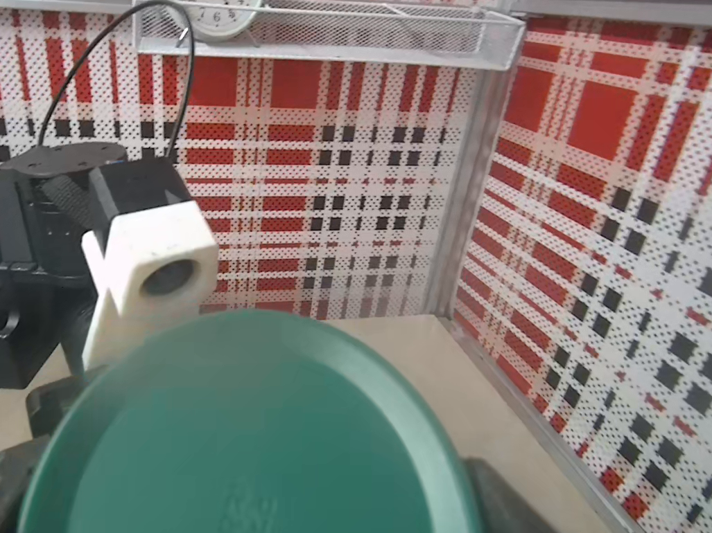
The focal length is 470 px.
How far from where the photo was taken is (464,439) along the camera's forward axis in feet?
2.028

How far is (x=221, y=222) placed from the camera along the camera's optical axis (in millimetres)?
690

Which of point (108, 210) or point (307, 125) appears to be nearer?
point (108, 210)

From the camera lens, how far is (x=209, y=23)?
47.9 centimetres

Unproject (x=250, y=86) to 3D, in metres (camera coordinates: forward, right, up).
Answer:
(0.610, -0.144, 0.230)

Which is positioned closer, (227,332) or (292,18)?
(227,332)

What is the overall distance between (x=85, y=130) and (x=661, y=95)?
653 millimetres

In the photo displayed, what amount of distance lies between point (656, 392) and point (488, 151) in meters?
0.354

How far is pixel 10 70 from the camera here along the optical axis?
48.5cm

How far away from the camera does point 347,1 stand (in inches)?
23.64

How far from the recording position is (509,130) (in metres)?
0.727

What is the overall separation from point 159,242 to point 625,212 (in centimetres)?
56.9

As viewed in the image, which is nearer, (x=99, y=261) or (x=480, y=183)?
(x=99, y=261)

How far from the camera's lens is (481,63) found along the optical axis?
0.618 meters

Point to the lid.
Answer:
(251, 501)

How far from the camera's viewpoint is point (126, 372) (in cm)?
8.5

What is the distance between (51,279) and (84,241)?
0.085m

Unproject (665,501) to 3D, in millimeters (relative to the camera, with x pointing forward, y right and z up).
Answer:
(588, 306, -226)
